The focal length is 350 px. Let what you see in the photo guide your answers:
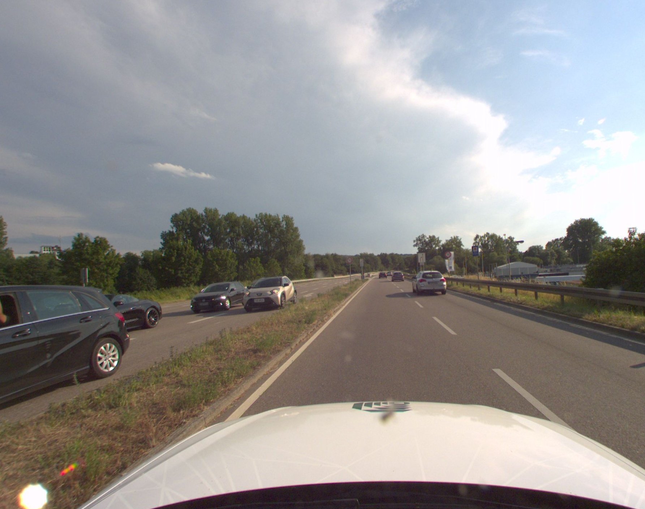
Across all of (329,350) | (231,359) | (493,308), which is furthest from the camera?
(493,308)

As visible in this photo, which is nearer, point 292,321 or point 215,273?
point 292,321

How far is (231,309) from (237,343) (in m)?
12.1

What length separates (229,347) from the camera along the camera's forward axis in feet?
22.6

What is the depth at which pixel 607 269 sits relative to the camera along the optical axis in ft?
36.9

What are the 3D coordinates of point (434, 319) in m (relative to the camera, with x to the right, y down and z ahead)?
(3.51, 1.99, 10.42)

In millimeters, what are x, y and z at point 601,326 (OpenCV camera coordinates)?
(6621, 1675, 7363)

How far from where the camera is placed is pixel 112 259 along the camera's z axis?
46770 mm

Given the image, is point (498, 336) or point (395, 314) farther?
point (395, 314)

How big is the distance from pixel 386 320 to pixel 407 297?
9101mm

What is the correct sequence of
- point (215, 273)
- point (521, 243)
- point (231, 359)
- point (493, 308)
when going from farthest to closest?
point (215, 273)
point (521, 243)
point (493, 308)
point (231, 359)

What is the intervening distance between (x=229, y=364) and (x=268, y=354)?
1.11m

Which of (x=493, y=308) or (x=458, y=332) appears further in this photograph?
(x=493, y=308)

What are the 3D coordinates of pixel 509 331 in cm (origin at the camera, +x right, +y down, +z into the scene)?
(450, 182, 778)

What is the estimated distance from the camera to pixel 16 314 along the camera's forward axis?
5282 millimetres

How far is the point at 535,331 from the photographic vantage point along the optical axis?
765cm

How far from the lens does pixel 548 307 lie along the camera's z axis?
10.6 m

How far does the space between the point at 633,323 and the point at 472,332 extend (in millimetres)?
3561

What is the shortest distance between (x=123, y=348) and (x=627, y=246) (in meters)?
14.8

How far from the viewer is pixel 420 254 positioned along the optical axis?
188ft

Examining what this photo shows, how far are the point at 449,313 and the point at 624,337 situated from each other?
18.9 ft

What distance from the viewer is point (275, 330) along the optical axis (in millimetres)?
8523

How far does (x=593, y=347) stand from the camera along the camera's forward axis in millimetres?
5719
